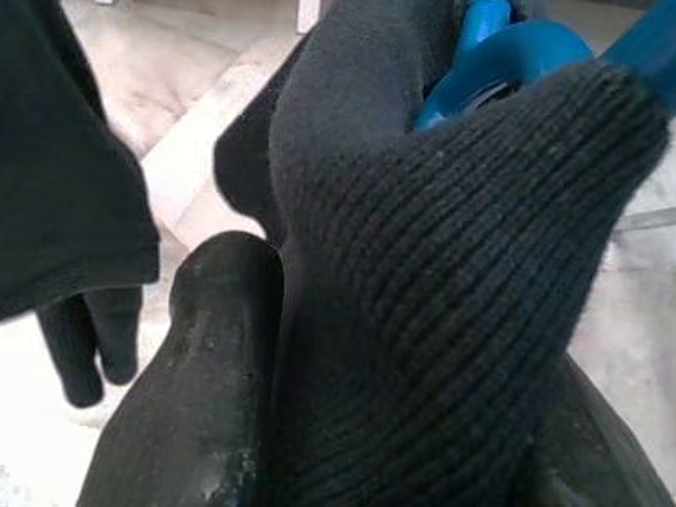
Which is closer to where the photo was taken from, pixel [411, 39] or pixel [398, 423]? Pixel [398, 423].
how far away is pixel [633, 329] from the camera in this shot 898mm.
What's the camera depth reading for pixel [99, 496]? 54mm.
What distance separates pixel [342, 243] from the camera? 61mm.
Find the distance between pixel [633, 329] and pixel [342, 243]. 932mm.
